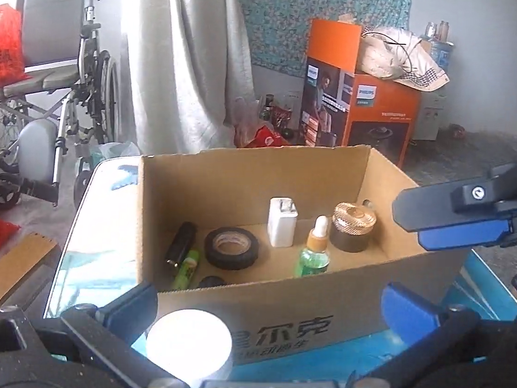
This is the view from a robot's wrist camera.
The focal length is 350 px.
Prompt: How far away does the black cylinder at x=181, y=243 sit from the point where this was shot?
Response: ~0.416 m.

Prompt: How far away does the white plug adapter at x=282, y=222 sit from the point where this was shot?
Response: ~0.437 m.

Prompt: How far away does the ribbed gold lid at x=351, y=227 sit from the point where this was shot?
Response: ~0.445 m.

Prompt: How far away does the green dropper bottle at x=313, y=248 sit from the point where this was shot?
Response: ~0.351 m.

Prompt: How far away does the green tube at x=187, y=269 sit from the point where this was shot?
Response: ~0.386 m.

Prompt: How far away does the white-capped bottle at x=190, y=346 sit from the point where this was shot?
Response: ~0.201 m.

